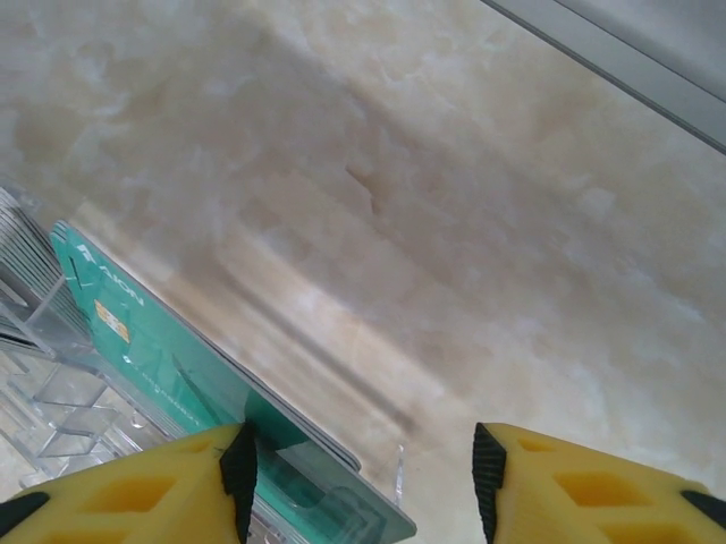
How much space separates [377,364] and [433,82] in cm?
14.0

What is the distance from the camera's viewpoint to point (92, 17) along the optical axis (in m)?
0.251

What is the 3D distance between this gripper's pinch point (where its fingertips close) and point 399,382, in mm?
102

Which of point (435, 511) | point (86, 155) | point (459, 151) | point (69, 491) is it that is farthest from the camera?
point (86, 155)

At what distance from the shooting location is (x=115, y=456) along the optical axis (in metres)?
0.199

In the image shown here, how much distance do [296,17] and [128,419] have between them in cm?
21.9

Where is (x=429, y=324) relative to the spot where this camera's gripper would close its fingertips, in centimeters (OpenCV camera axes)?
(2.9, -1.4, 10.4)

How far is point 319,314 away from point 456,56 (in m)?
0.146

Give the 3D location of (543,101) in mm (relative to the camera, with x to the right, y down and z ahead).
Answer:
(87, -84, 213)

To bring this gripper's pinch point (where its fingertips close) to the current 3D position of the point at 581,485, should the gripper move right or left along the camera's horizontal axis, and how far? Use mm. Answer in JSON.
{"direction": "right", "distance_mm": 34}

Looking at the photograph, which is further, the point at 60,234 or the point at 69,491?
the point at 60,234

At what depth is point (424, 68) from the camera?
223 millimetres

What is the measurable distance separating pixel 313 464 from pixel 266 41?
22.5 centimetres

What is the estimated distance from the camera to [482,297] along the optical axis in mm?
197

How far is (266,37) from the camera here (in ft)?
0.774

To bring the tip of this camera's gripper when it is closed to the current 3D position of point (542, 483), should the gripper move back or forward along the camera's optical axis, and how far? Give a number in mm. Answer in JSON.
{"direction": "back", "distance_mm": 28}

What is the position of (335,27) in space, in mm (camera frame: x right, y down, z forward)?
(-15, -131, 233)

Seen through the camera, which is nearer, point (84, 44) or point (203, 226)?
point (203, 226)

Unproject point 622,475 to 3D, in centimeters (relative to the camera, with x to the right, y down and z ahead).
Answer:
(4.0, 3.0, 6.8)

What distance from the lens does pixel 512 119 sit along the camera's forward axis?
0.213 metres

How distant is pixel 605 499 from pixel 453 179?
6.36 inches

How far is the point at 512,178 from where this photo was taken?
8.14 inches

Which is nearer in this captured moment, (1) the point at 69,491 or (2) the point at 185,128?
(1) the point at 69,491

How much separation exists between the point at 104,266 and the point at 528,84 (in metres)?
0.205

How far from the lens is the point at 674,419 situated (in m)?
0.179

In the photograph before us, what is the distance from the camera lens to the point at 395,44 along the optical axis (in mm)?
227

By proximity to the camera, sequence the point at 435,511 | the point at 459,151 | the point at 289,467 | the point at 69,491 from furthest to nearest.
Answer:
the point at 459,151
the point at 435,511
the point at 289,467
the point at 69,491
